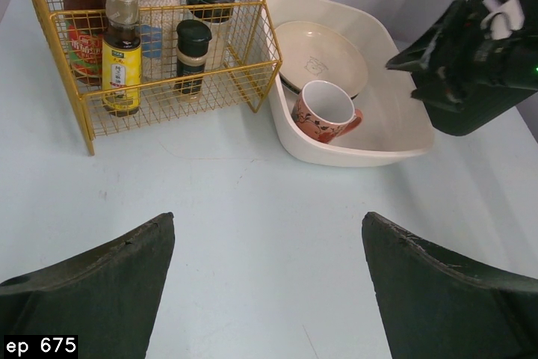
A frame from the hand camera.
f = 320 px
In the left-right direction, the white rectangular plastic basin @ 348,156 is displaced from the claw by 11.3 centimeters right.
